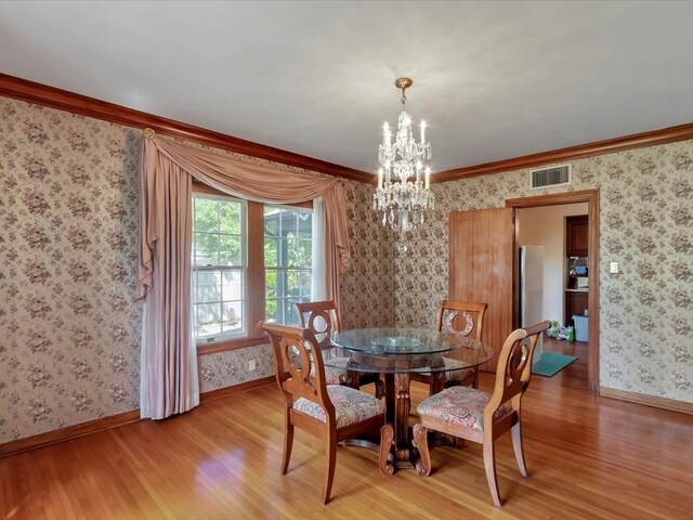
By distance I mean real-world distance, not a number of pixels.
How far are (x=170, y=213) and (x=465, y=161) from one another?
3254 millimetres

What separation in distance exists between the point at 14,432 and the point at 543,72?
4.17m

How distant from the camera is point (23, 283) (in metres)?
2.53

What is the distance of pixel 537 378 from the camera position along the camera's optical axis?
4.27 m

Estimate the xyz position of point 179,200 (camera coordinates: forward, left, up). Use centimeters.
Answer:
(317, 143, 50)

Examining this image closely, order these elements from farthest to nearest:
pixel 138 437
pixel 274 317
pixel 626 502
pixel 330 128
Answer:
pixel 274 317 → pixel 330 128 → pixel 138 437 → pixel 626 502

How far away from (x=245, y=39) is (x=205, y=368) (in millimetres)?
2754

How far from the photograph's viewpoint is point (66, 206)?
2715 millimetres

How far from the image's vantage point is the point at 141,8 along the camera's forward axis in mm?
1761

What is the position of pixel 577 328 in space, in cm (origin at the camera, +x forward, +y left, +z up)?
(630, -392, -117)

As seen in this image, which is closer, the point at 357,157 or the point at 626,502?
the point at 626,502

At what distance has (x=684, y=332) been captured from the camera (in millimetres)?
3314

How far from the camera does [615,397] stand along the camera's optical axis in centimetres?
363

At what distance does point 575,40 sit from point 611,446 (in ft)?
8.74

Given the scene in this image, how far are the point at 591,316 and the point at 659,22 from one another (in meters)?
2.78

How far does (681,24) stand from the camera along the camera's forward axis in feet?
6.15

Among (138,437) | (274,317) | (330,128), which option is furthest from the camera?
(274,317)

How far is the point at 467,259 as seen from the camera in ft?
15.3

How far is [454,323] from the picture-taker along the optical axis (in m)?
3.56

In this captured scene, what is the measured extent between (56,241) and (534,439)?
3767mm

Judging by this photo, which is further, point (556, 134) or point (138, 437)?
point (556, 134)

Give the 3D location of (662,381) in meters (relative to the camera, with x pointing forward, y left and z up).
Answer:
(3.42, -2.90, -1.12)

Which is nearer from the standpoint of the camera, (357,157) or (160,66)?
(160,66)
